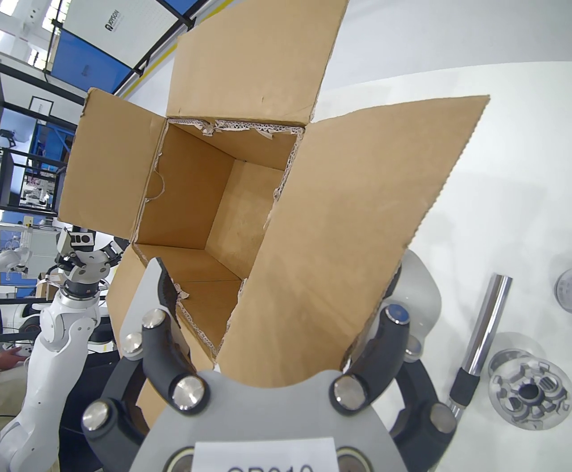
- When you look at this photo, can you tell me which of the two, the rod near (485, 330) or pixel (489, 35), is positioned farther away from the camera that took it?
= pixel (489, 35)
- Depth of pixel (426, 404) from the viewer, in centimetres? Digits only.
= 6.8
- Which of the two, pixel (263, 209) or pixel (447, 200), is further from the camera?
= pixel (263, 209)
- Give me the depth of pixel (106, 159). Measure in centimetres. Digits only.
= 33.4
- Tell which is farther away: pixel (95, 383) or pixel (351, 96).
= pixel (95, 383)
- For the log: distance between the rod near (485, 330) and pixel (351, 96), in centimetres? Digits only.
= 35.7
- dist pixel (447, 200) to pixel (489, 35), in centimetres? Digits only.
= 102.8
